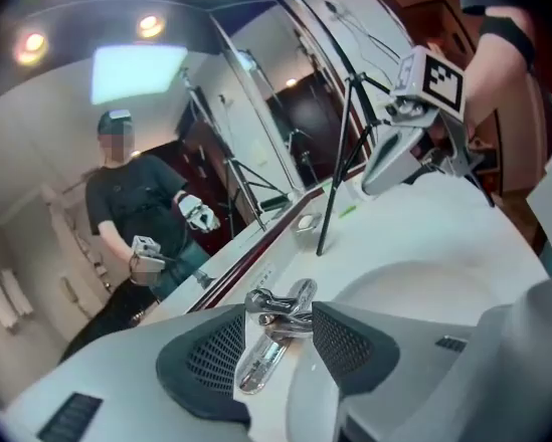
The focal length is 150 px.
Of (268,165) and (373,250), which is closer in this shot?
(373,250)

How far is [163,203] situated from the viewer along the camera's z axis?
28.34 inches

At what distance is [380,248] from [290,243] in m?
0.255

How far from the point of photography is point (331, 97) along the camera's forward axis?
66.5cm

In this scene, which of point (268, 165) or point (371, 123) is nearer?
point (371, 123)

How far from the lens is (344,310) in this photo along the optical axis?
8.7 cm

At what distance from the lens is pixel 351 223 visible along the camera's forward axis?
19.57 inches

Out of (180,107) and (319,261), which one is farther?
(180,107)

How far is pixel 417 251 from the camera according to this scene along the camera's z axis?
260mm

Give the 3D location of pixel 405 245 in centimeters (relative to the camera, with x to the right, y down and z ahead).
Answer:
(31.1, 5.6, 29.4)

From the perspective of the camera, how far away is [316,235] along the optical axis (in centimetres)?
52.5

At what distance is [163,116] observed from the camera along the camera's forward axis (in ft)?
3.987

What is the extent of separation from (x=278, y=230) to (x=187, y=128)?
1779 mm

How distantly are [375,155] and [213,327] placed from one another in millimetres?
271

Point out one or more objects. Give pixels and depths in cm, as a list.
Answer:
- faucet (273, 330): 21.3 cm

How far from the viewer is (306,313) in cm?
19.6

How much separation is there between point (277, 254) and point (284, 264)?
4.2cm

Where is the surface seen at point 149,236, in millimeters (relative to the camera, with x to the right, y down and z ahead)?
(-640, 73, 637)
